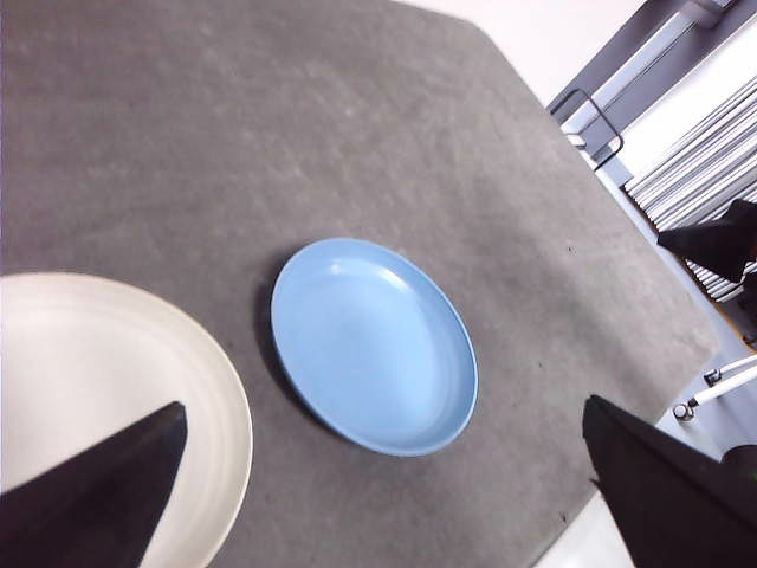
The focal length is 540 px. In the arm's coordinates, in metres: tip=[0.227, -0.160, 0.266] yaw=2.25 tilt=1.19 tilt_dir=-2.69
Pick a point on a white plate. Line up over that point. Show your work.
White plate: at (96, 404)
Going straight down, the gripper lands: below the image
Offset right in the image ~ -0.068 m
Offset up in the image ~ 0.109 m
Image right, in the arm's axes = (cos(yaw), sin(yaw)) = (cos(2.25), sin(2.25)) = (-0.628, 0.778)
Image up, in the arm's axes = (-sin(yaw), cos(yaw)) = (-0.778, -0.628)
Move = offset right * image right + offset up * image up = -0.068 * (-0.628, 0.778) + 0.109 * (-0.778, -0.628) = (-0.042, -0.121) m
Target = tip + move = (0.227, -0.160) + (-0.042, -0.121) = (0.185, -0.281) m
Length of the move = sqrt((-0.042)**2 + (-0.121)**2) = 0.128 m
Lined up before moving (within 0.02 m)? 0.128 >= 0.02, so no
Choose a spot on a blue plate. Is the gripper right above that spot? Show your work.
Blue plate: at (373, 343)
Going straight down, the gripper lands: below the image
Offset right in the image ~ 0.115 m
Offset up in the image ~ 0.221 m
Image right, in the arm's axes = (cos(yaw), sin(yaw)) = (cos(2.25), sin(2.25)) = (-0.628, 0.778)
Image up, in the arm's axes = (-sin(yaw), cos(yaw)) = (-0.778, -0.628)
Move = offset right * image right + offset up * image up = 0.115 * (-0.628, 0.778) + 0.221 * (-0.778, -0.628) = (-0.244, -0.049) m
Target = tip + move = (0.227, -0.160) + (-0.244, -0.049) = (-0.017, -0.209) m
Length of the move = sqrt((-0.244)**2 + (-0.049)**2) = 0.249 m
Lined up (within 0.02 m)? 0.249 >= 0.02, so no
